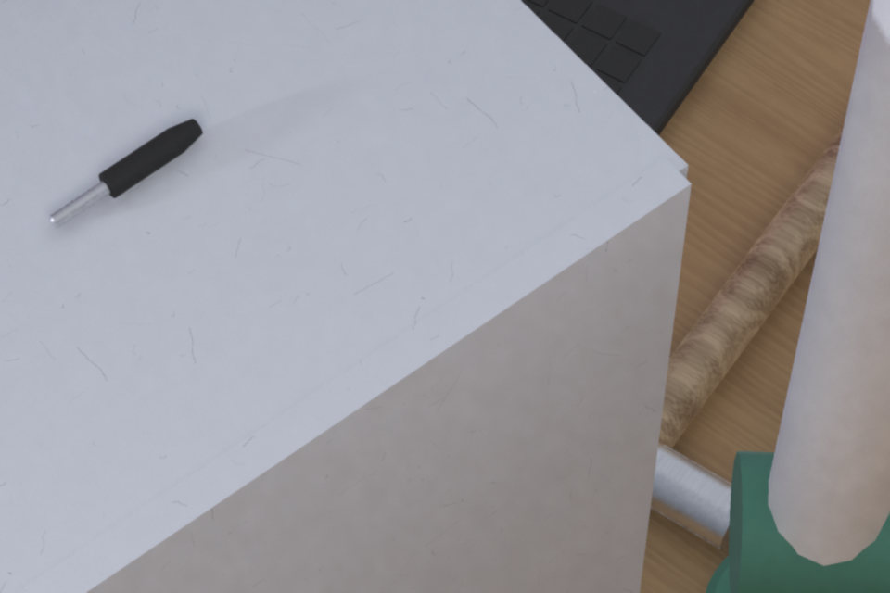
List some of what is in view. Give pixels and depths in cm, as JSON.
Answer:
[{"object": "plug", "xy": [133, 169], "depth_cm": 68.4}]

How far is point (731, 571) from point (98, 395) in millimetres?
432

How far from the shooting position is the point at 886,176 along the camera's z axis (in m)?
0.77

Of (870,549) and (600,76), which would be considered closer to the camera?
(870,549)

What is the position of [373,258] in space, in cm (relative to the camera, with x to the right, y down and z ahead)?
(-1.9, -1.0, 67.8)

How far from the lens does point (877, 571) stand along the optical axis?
991mm

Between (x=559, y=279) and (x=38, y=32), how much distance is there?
0.530 feet

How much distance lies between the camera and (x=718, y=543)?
112.3 cm

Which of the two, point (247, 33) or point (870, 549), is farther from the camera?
point (870, 549)

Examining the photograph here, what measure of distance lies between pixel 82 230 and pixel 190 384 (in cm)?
5.6

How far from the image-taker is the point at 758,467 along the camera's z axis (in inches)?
39.54

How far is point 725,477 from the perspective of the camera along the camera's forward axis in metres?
1.16

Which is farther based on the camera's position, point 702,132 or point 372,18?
point 702,132

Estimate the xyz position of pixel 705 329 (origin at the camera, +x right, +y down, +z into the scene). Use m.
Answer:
(0.116, 0.015, 1.168)

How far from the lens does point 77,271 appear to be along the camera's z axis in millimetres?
676

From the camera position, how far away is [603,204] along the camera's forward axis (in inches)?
26.98

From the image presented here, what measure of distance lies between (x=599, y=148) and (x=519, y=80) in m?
0.03

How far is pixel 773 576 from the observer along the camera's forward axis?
0.99 m
